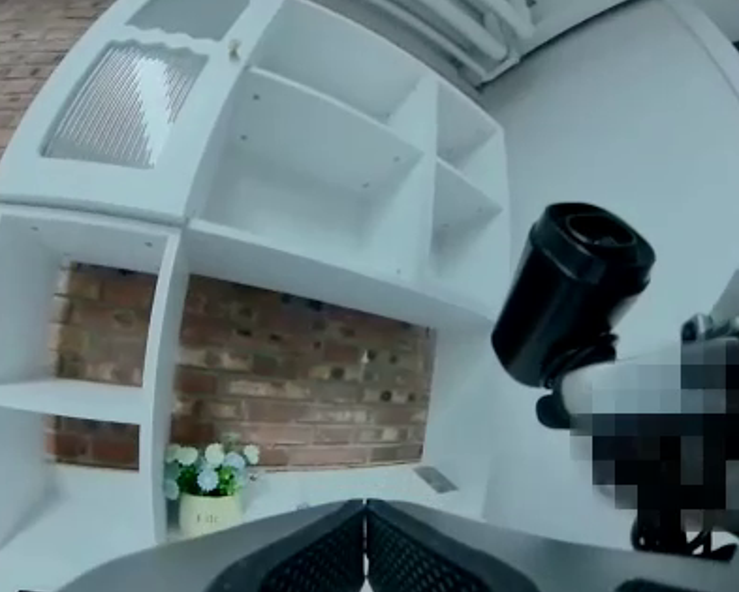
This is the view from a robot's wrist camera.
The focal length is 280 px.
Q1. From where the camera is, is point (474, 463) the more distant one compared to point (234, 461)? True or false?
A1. True.

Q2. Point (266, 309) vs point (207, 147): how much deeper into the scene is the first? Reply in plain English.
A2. The depth offset of point (266, 309) relative to point (207, 147) is 31.3 cm.

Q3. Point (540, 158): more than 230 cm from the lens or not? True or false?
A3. False.

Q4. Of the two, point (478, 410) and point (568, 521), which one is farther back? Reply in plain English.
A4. Of point (478, 410) and point (568, 521), the more distant from the viewpoint is point (478, 410).

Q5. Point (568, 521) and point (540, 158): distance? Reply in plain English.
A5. The estimated distance from point (540, 158) to point (568, 521) is 126.1 cm.

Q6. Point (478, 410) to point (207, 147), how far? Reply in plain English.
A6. The real-world distance between point (478, 410) and point (207, 147) is approximately 79.4 cm.

